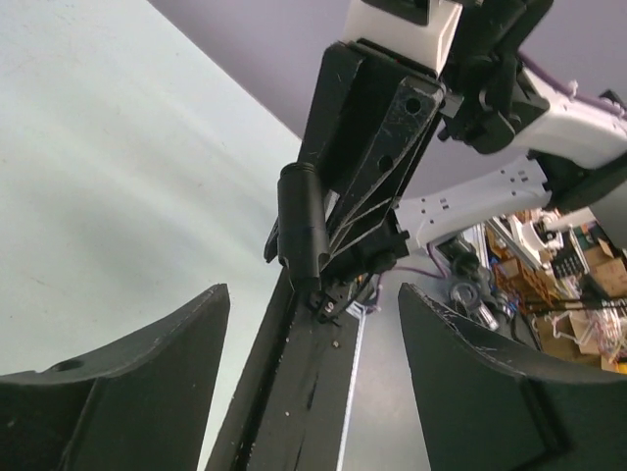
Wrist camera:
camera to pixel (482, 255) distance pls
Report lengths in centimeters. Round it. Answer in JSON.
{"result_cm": 108}

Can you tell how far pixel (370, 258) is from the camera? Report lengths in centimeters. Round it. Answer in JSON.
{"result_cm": 56}

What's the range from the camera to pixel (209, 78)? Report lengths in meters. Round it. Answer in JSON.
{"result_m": 0.66}

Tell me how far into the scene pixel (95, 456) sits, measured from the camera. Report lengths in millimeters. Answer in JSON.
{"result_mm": 71}

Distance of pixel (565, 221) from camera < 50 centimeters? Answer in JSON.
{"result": false}

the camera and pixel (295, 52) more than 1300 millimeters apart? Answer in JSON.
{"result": false}

